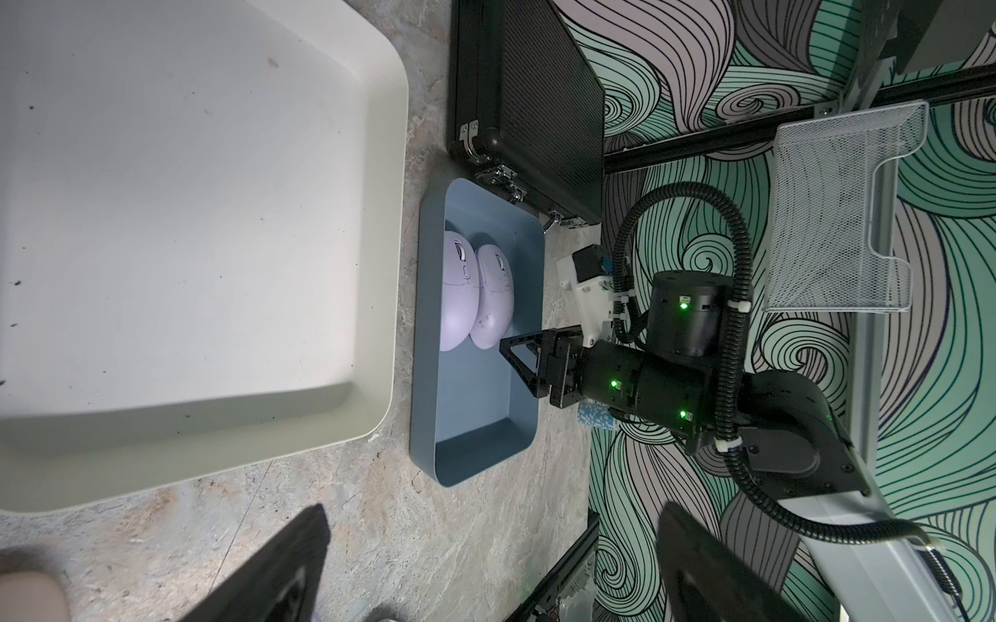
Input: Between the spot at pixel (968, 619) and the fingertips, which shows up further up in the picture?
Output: the fingertips
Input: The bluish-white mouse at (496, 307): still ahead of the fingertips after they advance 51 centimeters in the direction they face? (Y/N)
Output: N
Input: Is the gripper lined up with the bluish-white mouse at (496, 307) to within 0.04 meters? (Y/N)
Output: N
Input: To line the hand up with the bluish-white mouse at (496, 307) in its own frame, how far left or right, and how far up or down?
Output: right 0.5 centimeters and down 7.4 centimeters
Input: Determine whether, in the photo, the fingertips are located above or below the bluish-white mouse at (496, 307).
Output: below
